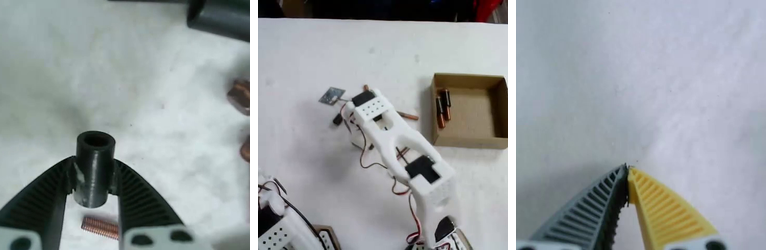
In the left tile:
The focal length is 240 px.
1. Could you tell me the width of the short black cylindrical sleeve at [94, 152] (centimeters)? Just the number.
1.8
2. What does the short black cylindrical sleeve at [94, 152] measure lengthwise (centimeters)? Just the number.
3.6
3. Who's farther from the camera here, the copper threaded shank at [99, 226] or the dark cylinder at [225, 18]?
copper threaded shank
